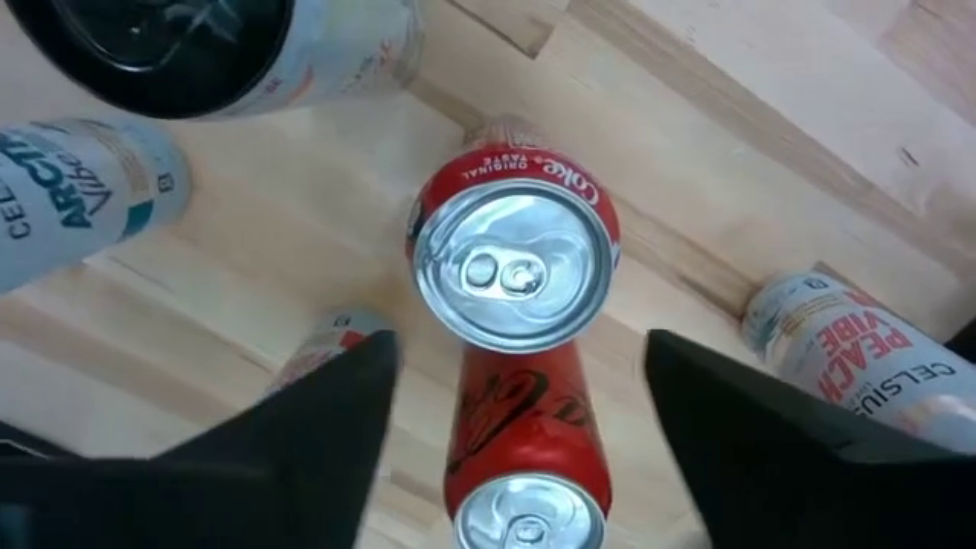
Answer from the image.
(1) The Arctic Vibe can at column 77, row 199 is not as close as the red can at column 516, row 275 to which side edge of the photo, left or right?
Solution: right
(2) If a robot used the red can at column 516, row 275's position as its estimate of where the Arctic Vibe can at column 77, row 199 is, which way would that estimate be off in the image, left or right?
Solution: right
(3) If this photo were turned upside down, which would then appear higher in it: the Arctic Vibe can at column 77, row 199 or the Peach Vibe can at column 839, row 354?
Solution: the Peach Vibe can
